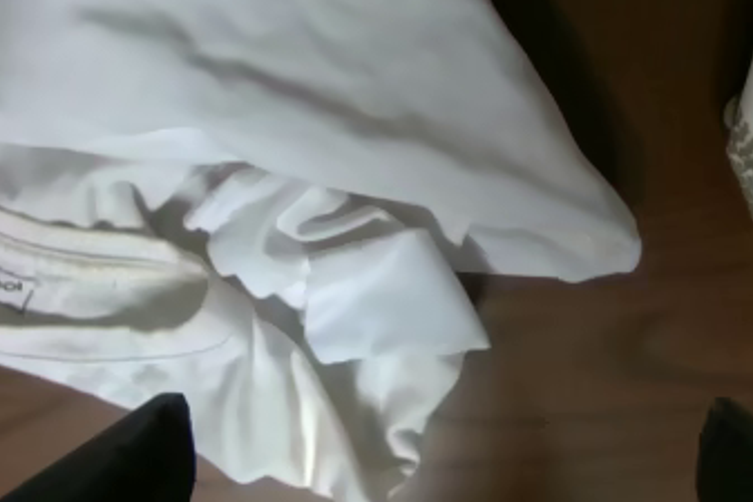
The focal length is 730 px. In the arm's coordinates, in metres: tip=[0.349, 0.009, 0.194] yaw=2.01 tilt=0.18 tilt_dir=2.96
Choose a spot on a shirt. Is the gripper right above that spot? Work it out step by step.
Shirt: pixel (182, 126)
Spot straight below the gripper: (397, 160)
Gap right in the picture: about -0.071 m
Gap up in the picture: about 0.011 m
Picture right, in the arm's axes = (cos(yaw), sin(yaw)) = (cos(2.01), sin(2.01)) = (-0.425, 0.905)
Picture up, in the arm's axes = (-sin(yaw), cos(yaw)) = (-0.905, -0.425)
Move = gap right * picture right + gap up * picture up = -0.071 * (-0.425, 0.905) + 0.011 * (-0.905, -0.425) = (0.020, -0.069) m
New position = tip + move = (0.349, 0.009) + (0.020, -0.069) = (0.369, -0.060) m
Distance to move = sqrt(0.020^2 + (-0.069)^2) = 0.072 m
Lined up (within 0.02 m)? 0.072 >= 0.02, so no
